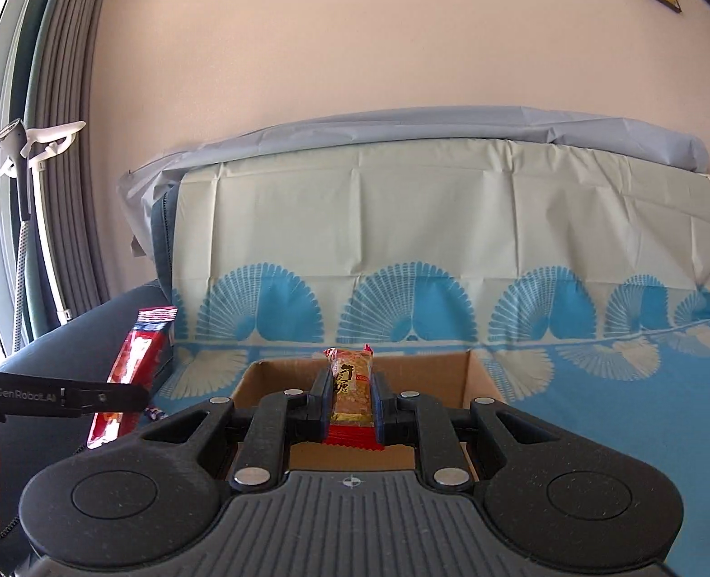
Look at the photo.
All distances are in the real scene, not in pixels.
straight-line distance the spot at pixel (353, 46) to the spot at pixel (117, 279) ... 101.2 centimeters
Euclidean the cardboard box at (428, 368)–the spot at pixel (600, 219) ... 56.7 centimeters
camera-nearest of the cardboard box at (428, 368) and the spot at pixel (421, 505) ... the spot at pixel (421, 505)
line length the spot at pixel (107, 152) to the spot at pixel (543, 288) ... 127.8 centimeters
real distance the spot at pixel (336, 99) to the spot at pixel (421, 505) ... 87.1 centimeters
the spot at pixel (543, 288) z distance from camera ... 61.8 centimeters
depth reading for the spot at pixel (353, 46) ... 70.7 centimeters
